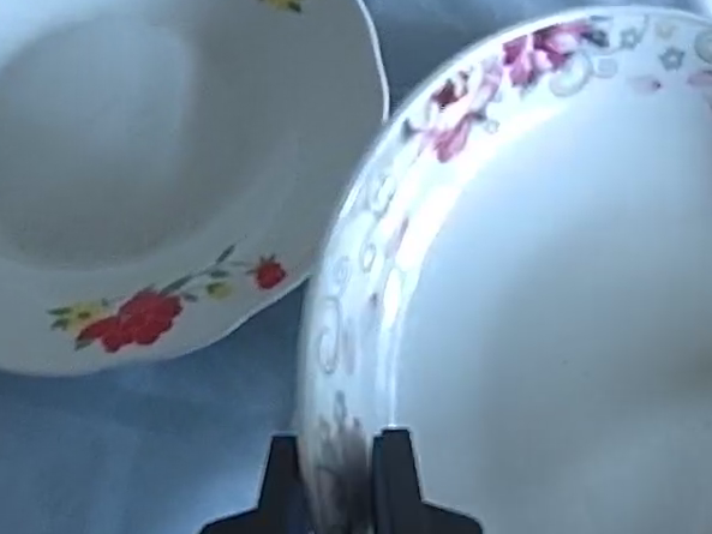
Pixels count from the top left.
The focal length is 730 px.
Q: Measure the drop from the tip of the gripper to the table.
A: 7.8cm
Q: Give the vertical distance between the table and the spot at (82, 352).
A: 2.9cm
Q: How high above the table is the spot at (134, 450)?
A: 0.0cm
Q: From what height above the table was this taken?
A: 21.1cm
